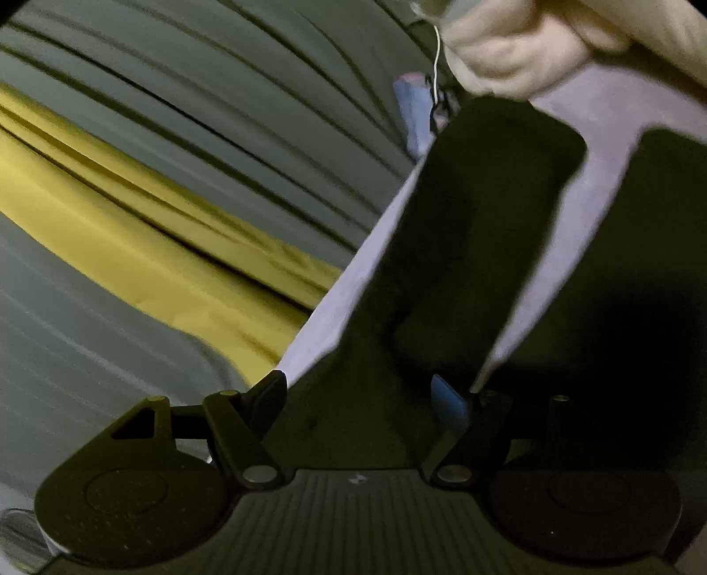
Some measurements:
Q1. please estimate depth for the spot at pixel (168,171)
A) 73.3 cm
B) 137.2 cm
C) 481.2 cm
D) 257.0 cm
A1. A

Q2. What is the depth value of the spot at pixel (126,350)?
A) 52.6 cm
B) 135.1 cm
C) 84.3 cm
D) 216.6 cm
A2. C

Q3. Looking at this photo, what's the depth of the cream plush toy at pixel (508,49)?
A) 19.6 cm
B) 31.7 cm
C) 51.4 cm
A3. A

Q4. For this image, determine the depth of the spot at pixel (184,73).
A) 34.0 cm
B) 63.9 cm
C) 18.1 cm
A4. B

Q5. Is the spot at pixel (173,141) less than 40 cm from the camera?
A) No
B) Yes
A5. A

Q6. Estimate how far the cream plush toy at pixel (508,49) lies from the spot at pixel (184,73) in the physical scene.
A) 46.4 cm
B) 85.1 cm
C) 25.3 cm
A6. B

